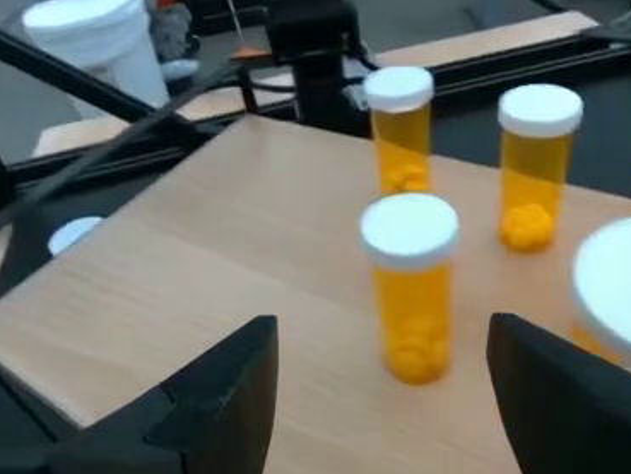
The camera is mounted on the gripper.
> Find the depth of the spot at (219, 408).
6.9cm.
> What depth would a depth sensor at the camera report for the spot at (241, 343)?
9.1cm.
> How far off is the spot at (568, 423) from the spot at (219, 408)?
4.8cm.
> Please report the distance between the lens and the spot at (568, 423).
7.6cm.
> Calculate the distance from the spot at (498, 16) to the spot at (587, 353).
319.9cm.
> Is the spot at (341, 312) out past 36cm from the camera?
No.
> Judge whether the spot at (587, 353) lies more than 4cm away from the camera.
Yes.
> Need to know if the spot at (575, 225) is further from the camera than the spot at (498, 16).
No.
